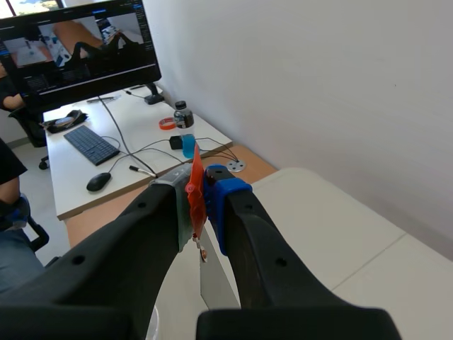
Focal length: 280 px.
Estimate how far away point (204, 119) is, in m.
1.39
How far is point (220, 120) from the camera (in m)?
1.25
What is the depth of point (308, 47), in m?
0.68
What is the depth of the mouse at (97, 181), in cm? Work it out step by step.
Physical size ≈ 9.2 cm
Opposite edges: (89, 190), (107, 172)
Size in pixels = √((107 − 89)² + (190 − 172)²) = 25 px
Distance from the camera = focal length × physical size ÷ size in pixels = 280 × 9.2 ÷ 25 = 103.0 cm
